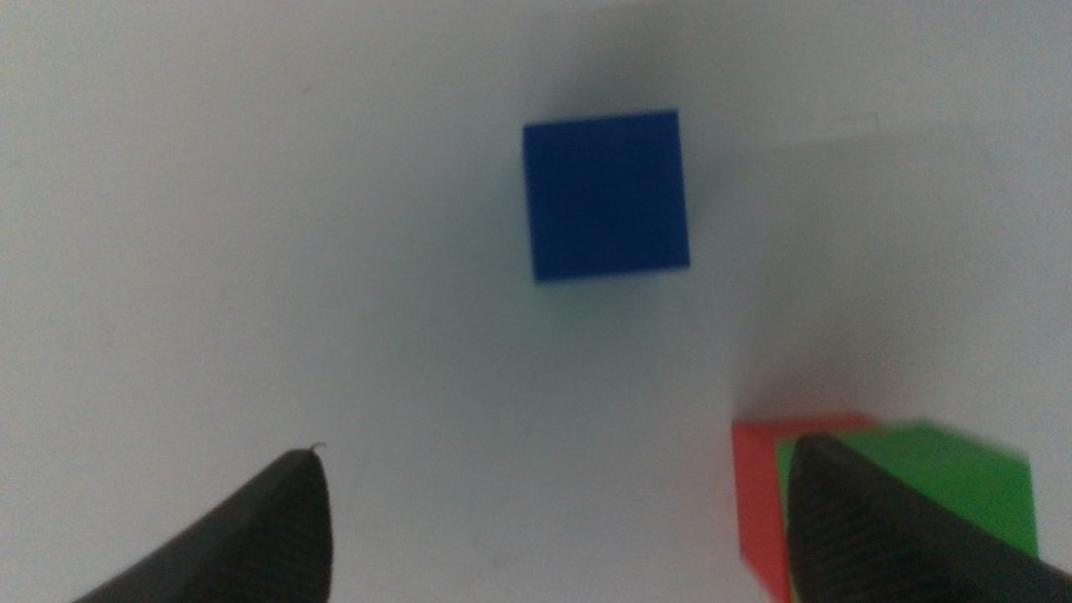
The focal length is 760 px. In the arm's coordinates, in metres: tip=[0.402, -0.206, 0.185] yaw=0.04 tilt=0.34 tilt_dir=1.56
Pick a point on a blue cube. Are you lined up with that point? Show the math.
Blue cube: at (605, 183)
Going straight down, the gripper lands at: (546, 365)
Offset right in the image ≈ 0.020 m
Offset up in the image ≈ 0.060 m
Image right, in the arm's axes = (cos(yaw), sin(yaw)) = (cos(0.04), sin(0.04)) = (0.999, 0.040)
Image up, in the arm's axes = (-sin(yaw), cos(yaw)) = (-0.040, 0.999)
Move = offset right * image right + offset up * image up = 0.020 * (0.999, 0.040) + 0.060 * (-0.040, 0.999) = (0.018, 0.061) m
Goal = tip + move = (0.402, -0.206) + (0.018, 0.061) = (0.420, -0.145) m
Length of the move = sqrt(0.018^2 + 0.061^2) = 0.064 m
Lined up (within 0.02 m)? 0.064 >= 0.02, so no
